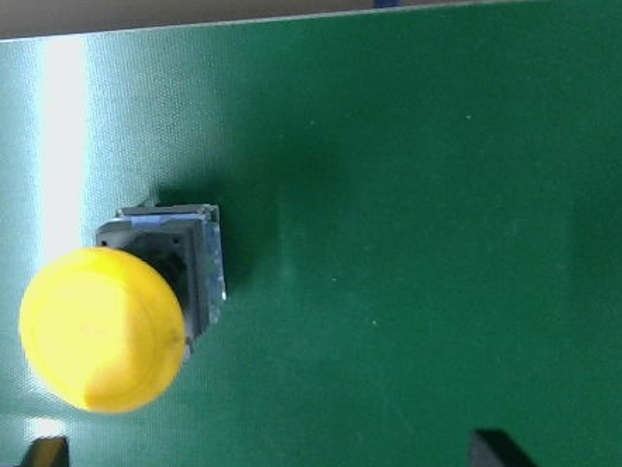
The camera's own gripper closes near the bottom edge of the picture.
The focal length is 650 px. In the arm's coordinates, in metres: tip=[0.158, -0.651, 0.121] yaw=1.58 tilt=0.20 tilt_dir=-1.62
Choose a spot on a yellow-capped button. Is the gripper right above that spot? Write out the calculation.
Yellow-capped button: pixel (103, 334)
Going straight down, the gripper lands at: (286, 372)
Gap right in the picture ≈ -0.036 m
Gap up in the picture ≈ 0.030 m
Picture right, in the arm's axes = (cos(yaw), sin(yaw)) = (cos(1.58), sin(1.58)) = (-0.009, 1.000)
Picture up, in the arm's axes = (-sin(yaw), cos(yaw)) = (-1.000, -0.009)
Move = gap right × picture right + gap up × picture up = -0.036 × (-0.009, 1.000) + 0.030 × (-1.000, -0.009) = (-0.030, -0.036) m
Goal = tip + move = (0.158, -0.651) + (-0.030, -0.036) = (0.128, -0.687) m
Distance to move = √((-0.030)² + (-0.036)²) = 0.047 m
Lined up (within 0.02 m)? 0.047 ≥ 0.02, so no
